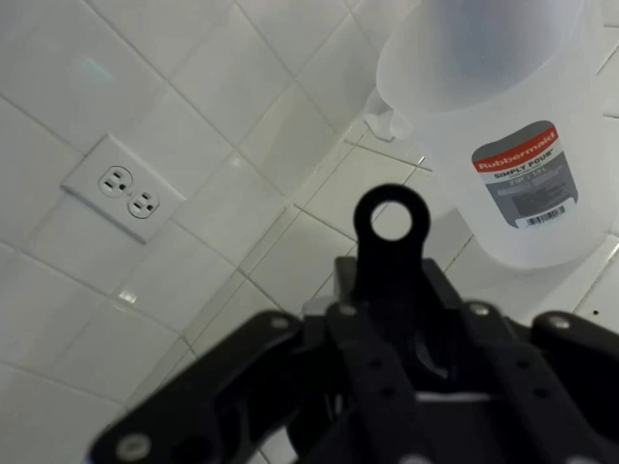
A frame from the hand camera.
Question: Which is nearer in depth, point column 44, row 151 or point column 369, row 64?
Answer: point column 44, row 151

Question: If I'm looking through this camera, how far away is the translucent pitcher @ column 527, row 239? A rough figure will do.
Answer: 36 centimeters

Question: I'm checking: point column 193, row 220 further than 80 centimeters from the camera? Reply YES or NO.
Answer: NO

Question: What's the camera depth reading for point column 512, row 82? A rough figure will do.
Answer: 25 centimeters

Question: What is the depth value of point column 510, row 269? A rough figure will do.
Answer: 42 centimeters

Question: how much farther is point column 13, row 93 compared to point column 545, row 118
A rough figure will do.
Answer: 14 centimeters

